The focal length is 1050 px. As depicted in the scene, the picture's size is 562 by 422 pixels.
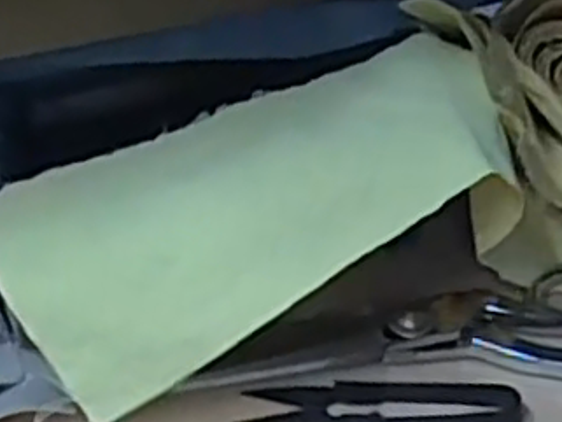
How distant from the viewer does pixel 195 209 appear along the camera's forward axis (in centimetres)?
35.7

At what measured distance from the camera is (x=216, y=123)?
1.272 ft

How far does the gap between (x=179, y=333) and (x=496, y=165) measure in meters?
0.12

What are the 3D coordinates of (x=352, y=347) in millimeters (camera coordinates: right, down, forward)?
(27, 51, 393)

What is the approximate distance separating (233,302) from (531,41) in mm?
187

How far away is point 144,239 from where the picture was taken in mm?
354

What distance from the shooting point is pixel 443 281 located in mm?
423

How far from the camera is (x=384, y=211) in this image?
0.35 m

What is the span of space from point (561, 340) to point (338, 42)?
14.5cm

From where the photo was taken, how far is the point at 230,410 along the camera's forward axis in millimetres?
379

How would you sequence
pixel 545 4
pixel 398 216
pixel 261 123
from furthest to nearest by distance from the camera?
1. pixel 545 4
2. pixel 261 123
3. pixel 398 216

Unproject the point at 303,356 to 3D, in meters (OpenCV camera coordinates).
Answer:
(0.008, 0.054, 0.393)

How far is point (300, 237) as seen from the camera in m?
0.35

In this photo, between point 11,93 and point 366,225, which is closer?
point 366,225

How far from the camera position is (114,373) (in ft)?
1.14

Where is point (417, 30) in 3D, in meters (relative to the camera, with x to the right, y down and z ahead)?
(0.055, -0.072, 0.423)

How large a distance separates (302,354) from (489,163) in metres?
0.10

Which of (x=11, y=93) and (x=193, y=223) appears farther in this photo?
(x=11, y=93)

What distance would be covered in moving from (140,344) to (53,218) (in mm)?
55

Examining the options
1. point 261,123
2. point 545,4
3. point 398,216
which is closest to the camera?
point 398,216

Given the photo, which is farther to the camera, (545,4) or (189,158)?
(545,4)

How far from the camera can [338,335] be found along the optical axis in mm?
397

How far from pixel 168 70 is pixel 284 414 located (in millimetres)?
144
